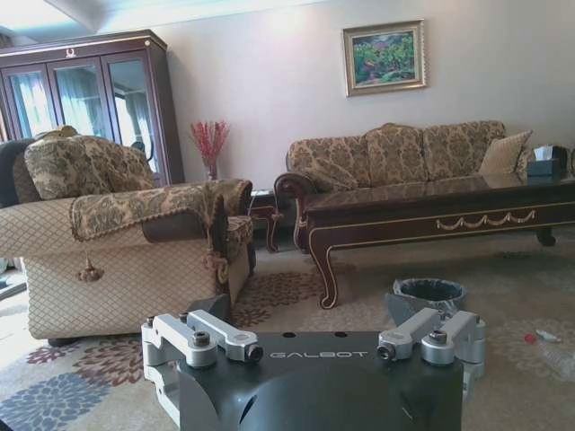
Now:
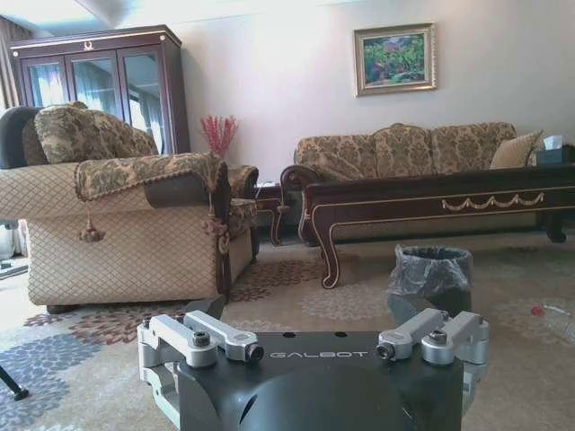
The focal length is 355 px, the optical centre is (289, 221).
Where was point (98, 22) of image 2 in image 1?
[79, 27]
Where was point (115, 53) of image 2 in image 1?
[99, 60]
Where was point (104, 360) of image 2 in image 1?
[112, 406]
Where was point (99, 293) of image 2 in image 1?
[100, 326]
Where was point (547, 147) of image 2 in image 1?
[537, 158]
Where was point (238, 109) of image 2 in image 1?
[228, 112]
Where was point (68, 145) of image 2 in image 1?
[61, 180]
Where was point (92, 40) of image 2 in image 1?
[75, 47]
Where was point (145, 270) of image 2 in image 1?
[146, 303]
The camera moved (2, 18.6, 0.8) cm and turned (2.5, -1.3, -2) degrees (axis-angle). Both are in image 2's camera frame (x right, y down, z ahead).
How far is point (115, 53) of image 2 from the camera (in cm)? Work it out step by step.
In image 1: (99, 60)
Lens distortion: small
Without the rotation = (99, 60) rotated by (-2.5, 1.3, 2) degrees = (118, 74)
Disparity in y = 74 - 53 = 21 px
Pixels from centre = 74 - 221 = -147 px
Depth = (focal length * move down - pixels from centre * move ahead) / disparity = (355 * 18.6 - (-147) * 0.8) / 21 = (6603 - (-117.6)) / 21 = 6720.6 / 21 = 320.0 cm
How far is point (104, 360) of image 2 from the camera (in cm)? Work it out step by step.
In image 1: (112, 406)
Lens distortion: small
Without the rotation = (112, 406) rotated by (-2.5, 1.3, 2) degrees = (111, 418)
Disparity in y = 418 - 360 = 58 px
Pixels from centre = 418 - 221 = 197 px
Depth = (focal length * move down - pixels from centre * move ahead) / disparity = (355 * 18.6 - 197 * 0.8) / 58 = (6603 - 157.6) / 58 = 6445.4 / 58 = 111.1 cm
